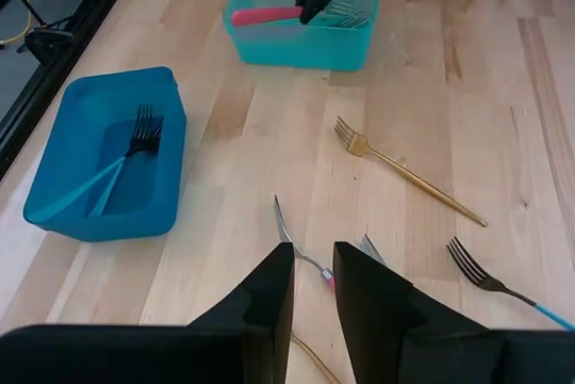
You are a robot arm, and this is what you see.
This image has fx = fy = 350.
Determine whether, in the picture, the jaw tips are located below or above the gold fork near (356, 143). In the picture, the jaw tips are below the gold fork near (356, 143).
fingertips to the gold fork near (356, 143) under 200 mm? nope
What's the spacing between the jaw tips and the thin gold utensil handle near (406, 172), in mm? 279 mm in a straight line.
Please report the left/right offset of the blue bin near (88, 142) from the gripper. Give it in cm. Around 23.7 cm left.
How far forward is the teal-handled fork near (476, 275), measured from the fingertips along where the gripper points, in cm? About 16.3 cm along the axis.
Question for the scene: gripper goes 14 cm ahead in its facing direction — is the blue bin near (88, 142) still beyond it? yep
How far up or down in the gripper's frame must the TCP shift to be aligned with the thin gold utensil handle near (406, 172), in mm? The gripper should go 44 mm down.
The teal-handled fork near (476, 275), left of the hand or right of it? That's right.
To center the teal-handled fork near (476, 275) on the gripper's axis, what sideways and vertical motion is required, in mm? It's 162 mm right and 113 mm down in the gripper's frame.
